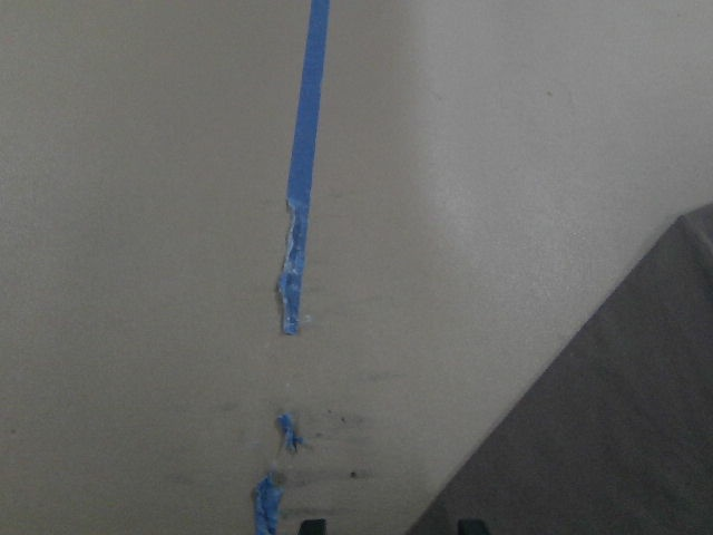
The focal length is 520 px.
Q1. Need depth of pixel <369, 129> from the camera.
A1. 24.0cm

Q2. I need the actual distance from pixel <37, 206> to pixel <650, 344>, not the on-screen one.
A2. 24.6cm

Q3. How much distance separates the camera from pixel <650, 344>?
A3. 20.3cm

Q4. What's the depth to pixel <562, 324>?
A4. 20.3cm

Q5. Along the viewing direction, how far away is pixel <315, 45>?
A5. 26.4cm

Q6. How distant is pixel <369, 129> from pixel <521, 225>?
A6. 8.2cm

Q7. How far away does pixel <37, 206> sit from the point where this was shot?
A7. 20.3cm

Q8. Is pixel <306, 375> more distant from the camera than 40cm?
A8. no

